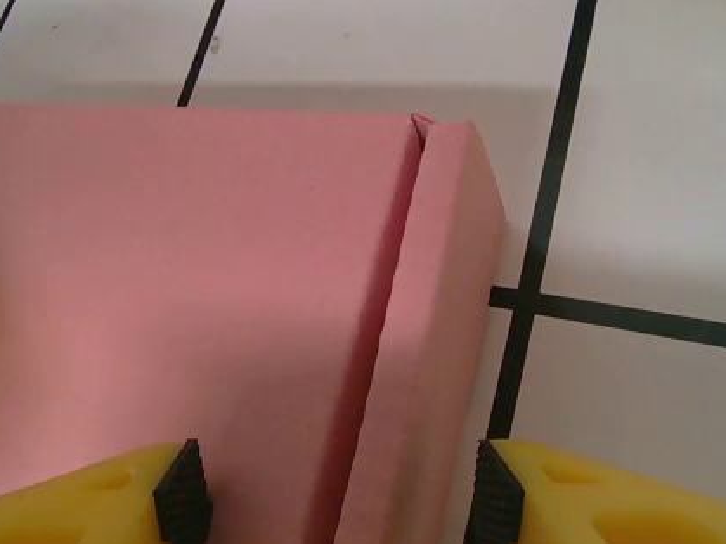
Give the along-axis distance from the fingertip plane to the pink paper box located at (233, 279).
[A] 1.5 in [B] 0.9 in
B
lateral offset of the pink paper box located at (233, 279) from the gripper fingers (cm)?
left by 1.6 cm
